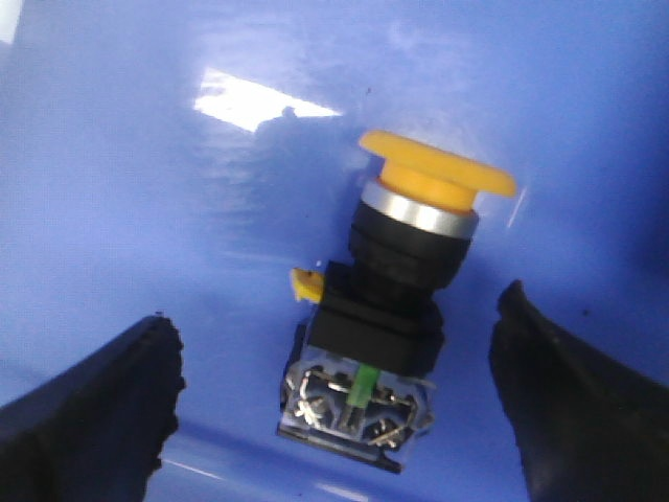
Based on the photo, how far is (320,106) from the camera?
0.466ft

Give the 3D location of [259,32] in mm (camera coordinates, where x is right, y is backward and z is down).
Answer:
(-20, -139, -53)

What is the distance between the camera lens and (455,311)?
5.95 inches

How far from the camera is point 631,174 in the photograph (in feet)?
0.472

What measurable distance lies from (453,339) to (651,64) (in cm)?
9.3

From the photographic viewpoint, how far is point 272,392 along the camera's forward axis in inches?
6.09

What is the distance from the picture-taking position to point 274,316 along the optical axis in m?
0.151

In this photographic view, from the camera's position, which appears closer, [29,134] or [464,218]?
[464,218]

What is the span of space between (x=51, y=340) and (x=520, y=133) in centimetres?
14.7

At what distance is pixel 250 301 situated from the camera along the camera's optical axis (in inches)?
5.92

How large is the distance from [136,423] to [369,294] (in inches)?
2.27

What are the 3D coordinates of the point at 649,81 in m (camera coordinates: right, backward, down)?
(0.085, -0.140, -0.040)

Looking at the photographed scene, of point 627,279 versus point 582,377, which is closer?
point 582,377

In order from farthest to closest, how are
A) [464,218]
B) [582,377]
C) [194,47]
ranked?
[194,47] > [464,218] > [582,377]

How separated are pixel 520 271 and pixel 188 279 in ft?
0.315

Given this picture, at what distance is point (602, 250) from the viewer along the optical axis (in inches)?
5.79

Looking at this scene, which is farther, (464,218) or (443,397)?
(443,397)

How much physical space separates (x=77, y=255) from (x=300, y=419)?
0.079 meters

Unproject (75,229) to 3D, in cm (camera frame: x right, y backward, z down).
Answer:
(-7.4, -14.7, 0.1)

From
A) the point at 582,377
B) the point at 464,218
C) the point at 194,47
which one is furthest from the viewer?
the point at 194,47

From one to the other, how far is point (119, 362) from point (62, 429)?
18mm

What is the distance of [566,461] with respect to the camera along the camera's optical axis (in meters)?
0.083

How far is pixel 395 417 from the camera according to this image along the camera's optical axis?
127 millimetres
